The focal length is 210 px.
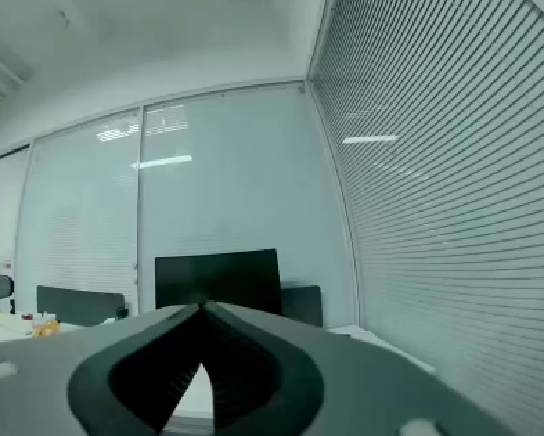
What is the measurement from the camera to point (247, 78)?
126.8cm

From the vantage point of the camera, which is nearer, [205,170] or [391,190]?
[391,190]

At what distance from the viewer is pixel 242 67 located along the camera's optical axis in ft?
4.205

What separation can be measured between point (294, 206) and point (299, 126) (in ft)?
1.669

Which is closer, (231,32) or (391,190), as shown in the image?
(391,190)

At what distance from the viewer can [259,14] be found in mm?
1380

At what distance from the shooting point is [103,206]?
104.0 centimetres

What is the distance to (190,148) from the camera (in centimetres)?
116.7

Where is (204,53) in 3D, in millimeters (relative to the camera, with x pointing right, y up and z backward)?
(-443, 1268, -1276)

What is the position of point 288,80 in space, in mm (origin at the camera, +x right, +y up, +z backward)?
(154, 908, -1281)

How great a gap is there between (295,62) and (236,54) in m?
0.441

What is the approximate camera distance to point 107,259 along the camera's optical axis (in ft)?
3.263

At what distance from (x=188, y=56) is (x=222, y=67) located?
1.035 ft

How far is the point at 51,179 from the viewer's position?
3.303 ft

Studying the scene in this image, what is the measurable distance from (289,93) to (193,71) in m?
0.724

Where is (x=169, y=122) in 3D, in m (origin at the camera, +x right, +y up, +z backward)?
(-0.650, 0.642, -1.183)

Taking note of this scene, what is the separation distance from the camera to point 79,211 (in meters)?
1.012

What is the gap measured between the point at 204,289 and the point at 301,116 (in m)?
1.152

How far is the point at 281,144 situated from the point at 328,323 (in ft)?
3.374

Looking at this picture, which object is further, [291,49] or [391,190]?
[291,49]

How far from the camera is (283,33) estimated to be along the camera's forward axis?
1.351 meters
